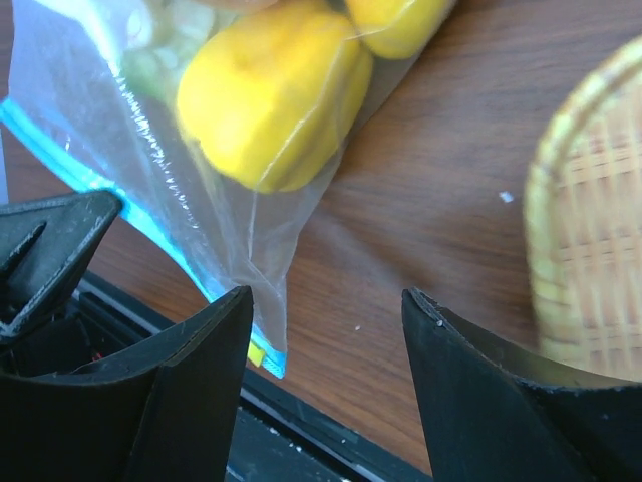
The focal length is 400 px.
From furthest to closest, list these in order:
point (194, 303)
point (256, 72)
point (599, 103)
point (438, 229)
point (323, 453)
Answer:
point (194, 303) > point (323, 453) > point (438, 229) > point (256, 72) > point (599, 103)

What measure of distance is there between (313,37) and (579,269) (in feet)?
0.45

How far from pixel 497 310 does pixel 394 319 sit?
0.06 metres

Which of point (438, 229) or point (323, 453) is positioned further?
point (323, 453)

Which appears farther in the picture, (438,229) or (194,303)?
(194,303)

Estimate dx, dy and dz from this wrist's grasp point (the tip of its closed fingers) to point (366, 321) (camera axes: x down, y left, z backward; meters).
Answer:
(0.026, -0.023, -0.082)

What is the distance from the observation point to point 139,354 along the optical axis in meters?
0.08

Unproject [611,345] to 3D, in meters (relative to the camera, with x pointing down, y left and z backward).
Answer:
(0.037, -0.106, -0.146)

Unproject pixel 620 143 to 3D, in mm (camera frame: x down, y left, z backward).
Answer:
(-36, -100, -134)

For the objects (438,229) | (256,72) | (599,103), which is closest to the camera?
(599,103)

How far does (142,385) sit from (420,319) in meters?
0.08

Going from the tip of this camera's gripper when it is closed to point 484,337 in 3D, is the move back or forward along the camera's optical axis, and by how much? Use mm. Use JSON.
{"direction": "back", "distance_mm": 56}

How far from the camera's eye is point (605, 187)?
139mm

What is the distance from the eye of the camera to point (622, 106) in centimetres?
13.1

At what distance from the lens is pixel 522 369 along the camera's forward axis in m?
0.07

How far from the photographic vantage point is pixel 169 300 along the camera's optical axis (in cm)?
35.6

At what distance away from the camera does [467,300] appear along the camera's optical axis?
0.634 ft

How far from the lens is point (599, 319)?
0.15 m

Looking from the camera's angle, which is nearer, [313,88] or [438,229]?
[313,88]

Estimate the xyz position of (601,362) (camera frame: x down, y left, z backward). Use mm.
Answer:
(43, -103, -148)

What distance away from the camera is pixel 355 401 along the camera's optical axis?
9.69 inches

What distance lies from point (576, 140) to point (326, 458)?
244 mm

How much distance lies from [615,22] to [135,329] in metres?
0.43

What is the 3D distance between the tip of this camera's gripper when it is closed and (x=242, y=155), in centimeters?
6.7

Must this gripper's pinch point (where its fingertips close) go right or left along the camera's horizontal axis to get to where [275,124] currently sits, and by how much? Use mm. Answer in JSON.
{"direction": "left", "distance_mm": 20}

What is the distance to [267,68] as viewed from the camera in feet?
0.52

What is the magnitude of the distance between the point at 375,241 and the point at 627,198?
4.51 inches
